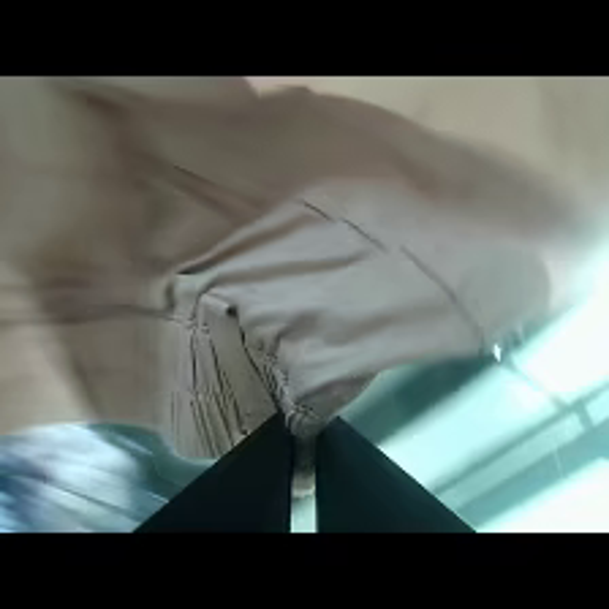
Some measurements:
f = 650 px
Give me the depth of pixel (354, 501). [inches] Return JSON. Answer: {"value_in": 4.4}
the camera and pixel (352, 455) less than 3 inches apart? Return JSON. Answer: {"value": false}
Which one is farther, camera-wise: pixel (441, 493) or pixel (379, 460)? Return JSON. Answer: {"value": "pixel (441, 493)"}
